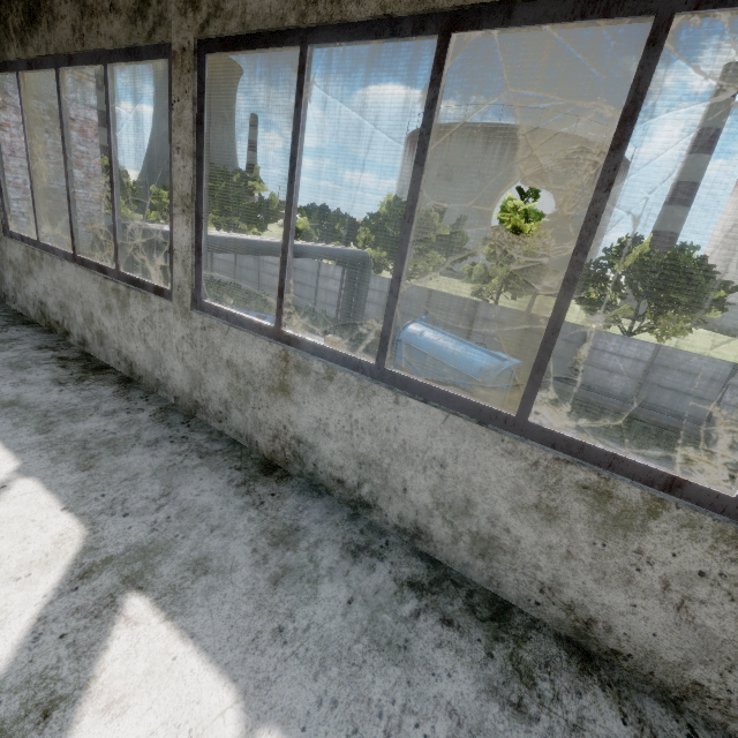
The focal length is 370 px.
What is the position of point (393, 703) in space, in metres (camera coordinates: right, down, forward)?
(0.09, 1.18, 1.29)

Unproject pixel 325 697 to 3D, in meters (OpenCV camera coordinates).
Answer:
(-0.15, 1.14, 1.28)

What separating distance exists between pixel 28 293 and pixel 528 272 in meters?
24.9

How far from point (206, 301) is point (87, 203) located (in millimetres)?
10577

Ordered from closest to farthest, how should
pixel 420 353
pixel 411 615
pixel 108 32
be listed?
pixel 411 615 → pixel 108 32 → pixel 420 353

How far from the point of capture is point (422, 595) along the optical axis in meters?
1.71

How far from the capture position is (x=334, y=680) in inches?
52.3

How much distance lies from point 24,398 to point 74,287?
124cm

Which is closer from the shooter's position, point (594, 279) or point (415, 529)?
point (415, 529)

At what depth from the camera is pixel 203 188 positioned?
2.28 metres

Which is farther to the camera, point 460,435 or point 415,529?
point 415,529

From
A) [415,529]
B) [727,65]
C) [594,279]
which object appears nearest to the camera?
[415,529]

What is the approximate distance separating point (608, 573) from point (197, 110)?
3149mm

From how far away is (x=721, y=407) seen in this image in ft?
54.5

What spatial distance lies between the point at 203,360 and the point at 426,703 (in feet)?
7.42

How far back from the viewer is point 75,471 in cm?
206

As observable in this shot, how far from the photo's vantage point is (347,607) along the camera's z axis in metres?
1.60

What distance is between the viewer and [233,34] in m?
1.91

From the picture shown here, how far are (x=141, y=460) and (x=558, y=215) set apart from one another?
300 ft

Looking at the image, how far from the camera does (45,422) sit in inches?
95.0

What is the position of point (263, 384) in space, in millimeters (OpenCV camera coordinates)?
(-667, 98, 2334)

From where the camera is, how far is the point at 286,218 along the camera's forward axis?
6.56ft

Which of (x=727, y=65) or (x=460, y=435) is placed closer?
(x=460, y=435)
